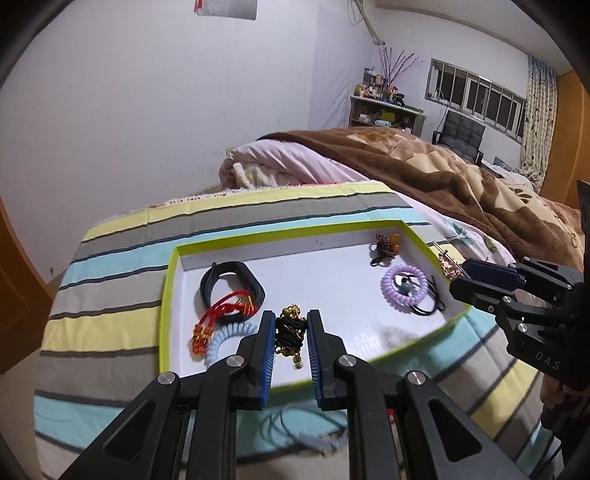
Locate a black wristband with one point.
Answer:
(232, 288)

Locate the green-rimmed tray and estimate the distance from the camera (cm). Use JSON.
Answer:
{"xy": [168, 295], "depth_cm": 17.0}

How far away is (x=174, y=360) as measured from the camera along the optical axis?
144 mm

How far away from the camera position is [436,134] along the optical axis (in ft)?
5.55

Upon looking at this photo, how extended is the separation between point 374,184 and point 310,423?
427 millimetres

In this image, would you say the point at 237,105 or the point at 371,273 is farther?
the point at 237,105

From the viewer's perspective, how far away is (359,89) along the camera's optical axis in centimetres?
181.6

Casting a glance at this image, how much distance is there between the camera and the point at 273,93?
4.040ft

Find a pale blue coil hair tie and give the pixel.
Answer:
(227, 342)

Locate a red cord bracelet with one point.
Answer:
(201, 339)

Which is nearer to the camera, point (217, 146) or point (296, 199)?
point (296, 199)

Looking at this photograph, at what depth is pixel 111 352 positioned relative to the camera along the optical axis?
14.6 cm

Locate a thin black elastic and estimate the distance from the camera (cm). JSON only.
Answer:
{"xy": [431, 307], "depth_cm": 21.1}

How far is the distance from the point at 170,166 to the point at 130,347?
1143mm

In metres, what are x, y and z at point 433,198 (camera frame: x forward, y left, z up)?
(0.542, -0.401, 0.170)

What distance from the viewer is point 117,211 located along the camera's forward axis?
35.04 inches

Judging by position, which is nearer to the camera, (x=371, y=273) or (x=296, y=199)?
(x=371, y=273)

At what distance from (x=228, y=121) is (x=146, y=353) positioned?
1339 millimetres

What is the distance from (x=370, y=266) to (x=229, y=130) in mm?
1283

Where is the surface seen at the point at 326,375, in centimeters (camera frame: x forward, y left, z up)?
(7.1, -1.2, -4.1)

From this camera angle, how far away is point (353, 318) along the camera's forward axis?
20.0cm

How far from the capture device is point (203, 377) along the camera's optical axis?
69 mm

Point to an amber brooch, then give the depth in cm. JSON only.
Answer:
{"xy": [385, 247], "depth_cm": 25.2}
